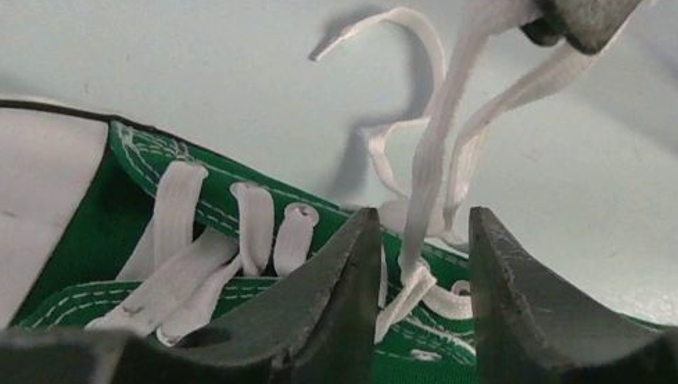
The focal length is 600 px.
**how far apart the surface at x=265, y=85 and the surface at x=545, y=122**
Somewhere around 14.3 cm.

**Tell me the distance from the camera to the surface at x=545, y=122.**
29.4 cm, roughly.

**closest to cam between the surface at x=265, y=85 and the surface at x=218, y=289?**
Should be the surface at x=218, y=289.

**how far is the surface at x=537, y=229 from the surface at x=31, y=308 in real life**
About 19.8 cm, straight-line.

